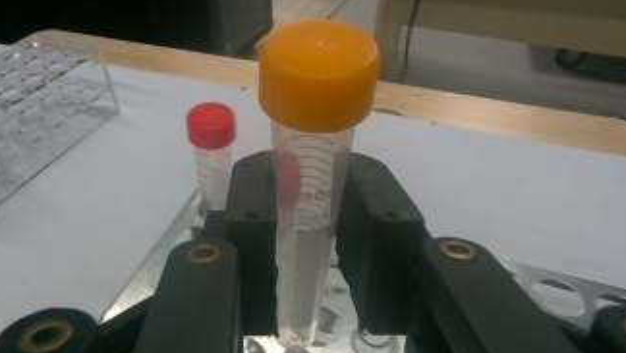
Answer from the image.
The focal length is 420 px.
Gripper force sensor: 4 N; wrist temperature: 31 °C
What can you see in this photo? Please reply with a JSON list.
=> ["tube with orange cap", "tubes with red caps", "black gripper fingers", "metal rack with holes", "clear plastic rack", "white table surface with wooden edge"]
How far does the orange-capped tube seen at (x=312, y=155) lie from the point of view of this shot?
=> Roughly 7.5 cm.
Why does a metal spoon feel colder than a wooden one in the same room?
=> Metal conducts heat away from your hand faster than wood does.
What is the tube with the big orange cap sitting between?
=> the two black gripper fingers
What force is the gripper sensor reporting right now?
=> 4 N
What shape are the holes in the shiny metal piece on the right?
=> round
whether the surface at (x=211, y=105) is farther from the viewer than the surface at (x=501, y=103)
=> No.
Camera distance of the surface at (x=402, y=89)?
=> Roughly 50.7 cm.
